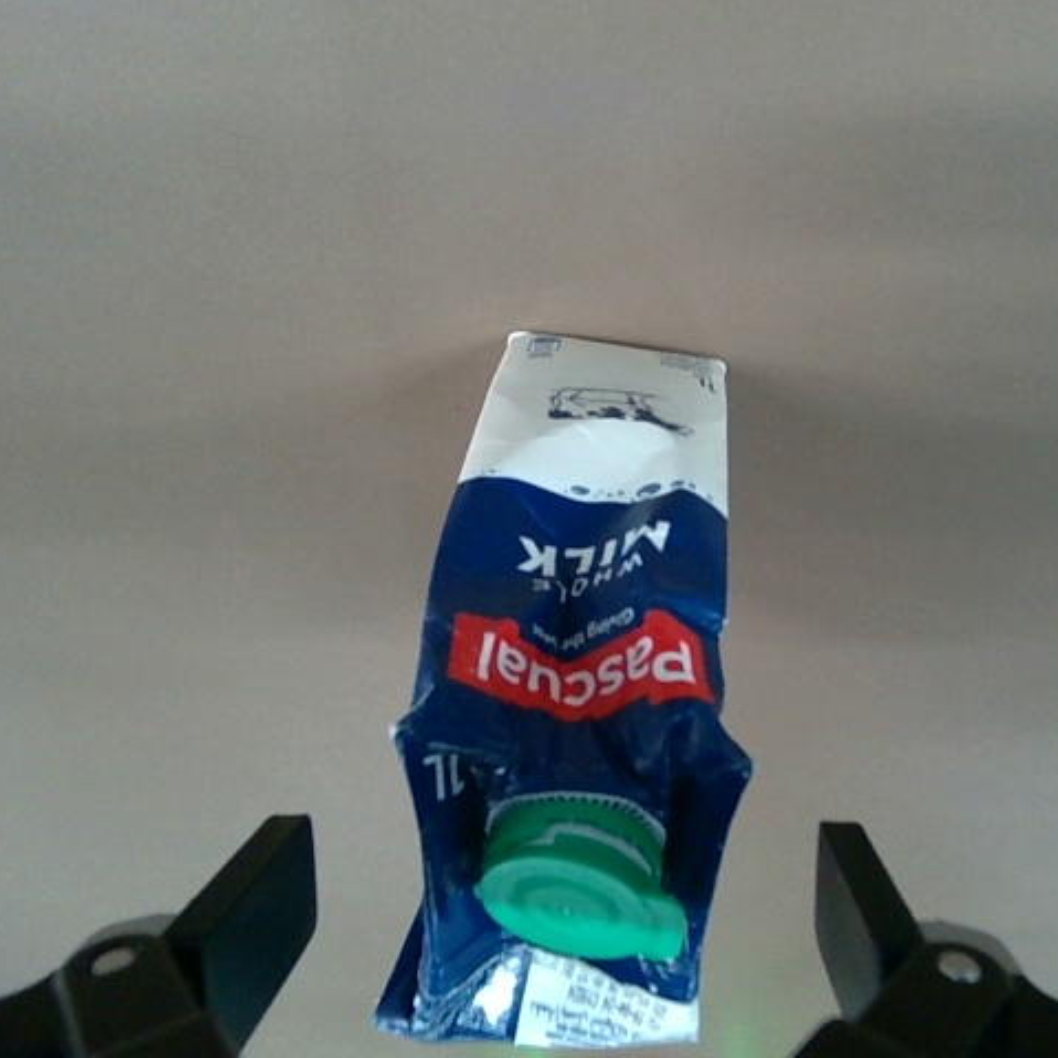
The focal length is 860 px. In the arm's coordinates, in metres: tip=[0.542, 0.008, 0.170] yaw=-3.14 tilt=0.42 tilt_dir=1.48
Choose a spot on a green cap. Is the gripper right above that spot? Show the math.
Green cap: pixel (573, 860)
Spot straight below the gripper: (574, 842)
Error right in the image ≈ 0.003 m
Error up in the image ≈ 0.025 m (measured parallel to the ground, though from here the point appears below the landing spot)
Image right, in the arm's axes = (cos(yaw), sin(yaw)) = (cos(-3.14), sin(-3.14)) = (-1.000, -0.002)
Image up, in the arm's axes = (-sin(yaw), cos(yaw)) = (0.002, -1.000)
Move = error right × image right + error up × image up = 0.003 × (-1.000, -0.002) + 0.025 × (0.002, -1.000) = (-0.003, -0.025) m
Target = tip + move = (0.542, 0.008) + (-0.003, -0.025) = (0.539, -0.017) m
Length of the move = √((-0.003)² + (-0.025)²) = 0.025 m
Lined up (within 0.02 m)? 0.025 ≥ 0.02, so no
